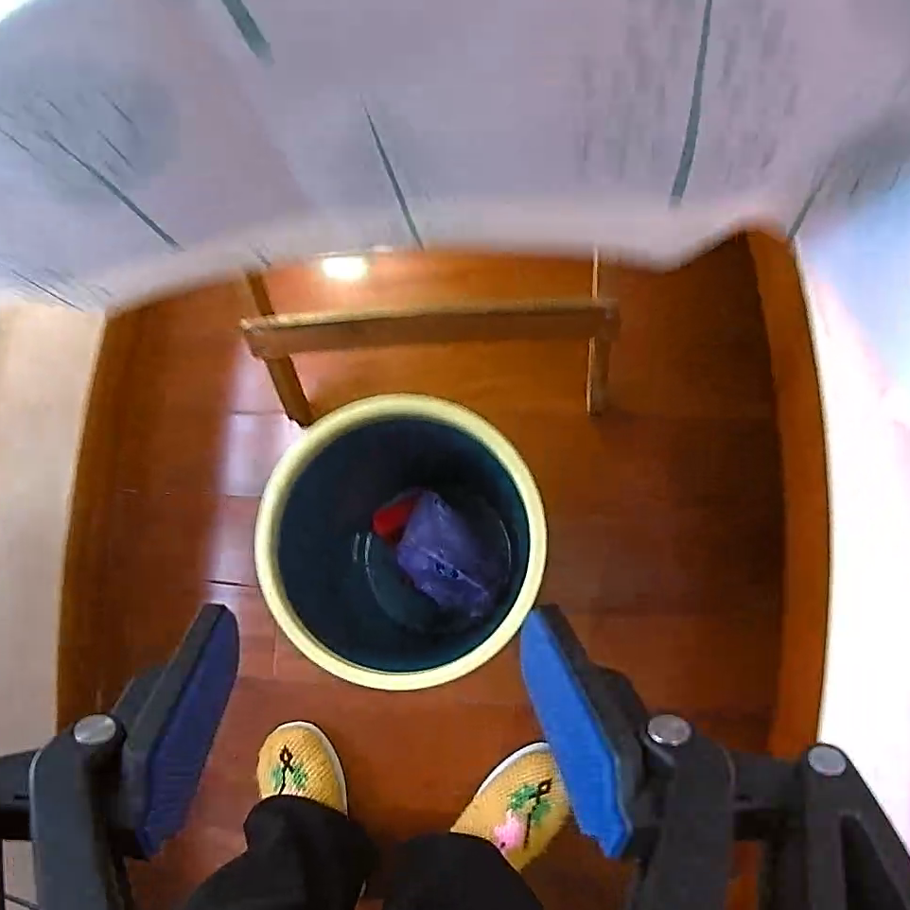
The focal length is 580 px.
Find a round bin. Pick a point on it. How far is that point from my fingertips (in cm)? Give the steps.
Where the fingertips would meet: at (385, 621), depth ≈ 12.9 cm
Round bin: at (338, 604), depth ≈ 57.7 cm
Forward = object depth - fingertip depth = 57.7 - 12.9 = 44.8 cm
Right of the fingertips ≈ -4.4 cm
Down from the fingertips ≈ 10.9 cm
Straight-line distance = sqrt(forward^2 + right^2 + down^2) = sqrt(44.8^2 + (-4.4)^2 + 10.9^2) = 46.3 cm
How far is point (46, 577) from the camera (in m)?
0.704
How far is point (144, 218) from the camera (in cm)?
21.8
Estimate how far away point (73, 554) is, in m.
0.752
